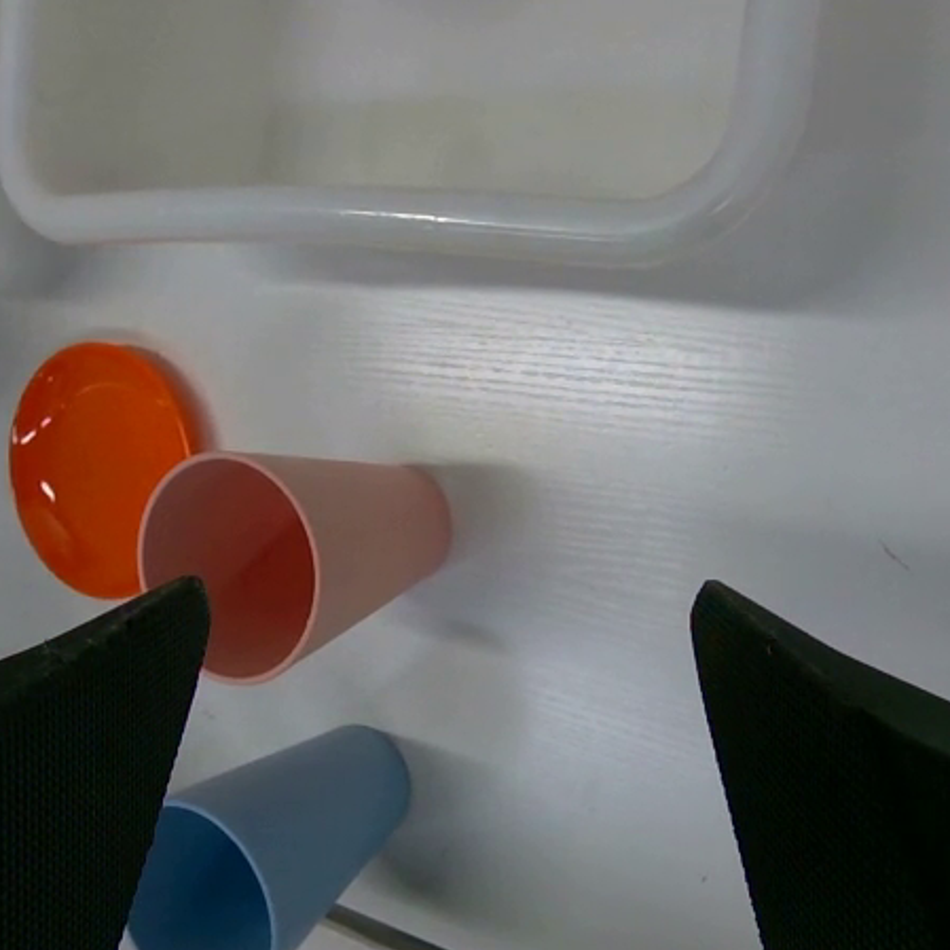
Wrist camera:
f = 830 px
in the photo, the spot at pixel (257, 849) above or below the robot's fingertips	Below.
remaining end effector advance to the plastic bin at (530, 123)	28.1 cm.
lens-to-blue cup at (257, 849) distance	31.6 cm.
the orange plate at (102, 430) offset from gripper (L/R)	Left 22.0 cm.
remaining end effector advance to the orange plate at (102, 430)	26.0 cm.
